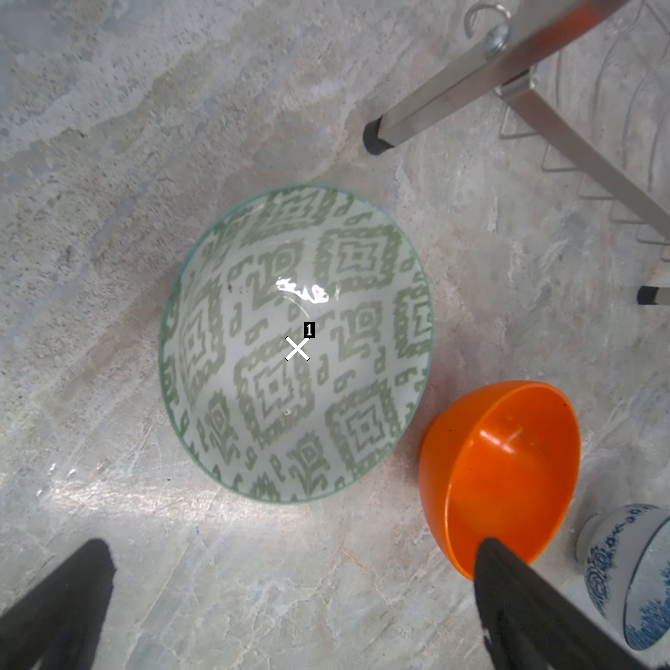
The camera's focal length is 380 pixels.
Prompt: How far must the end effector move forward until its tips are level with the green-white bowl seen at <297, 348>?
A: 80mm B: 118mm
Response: B

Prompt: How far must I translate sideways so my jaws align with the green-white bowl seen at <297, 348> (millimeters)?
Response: 4mm to the right

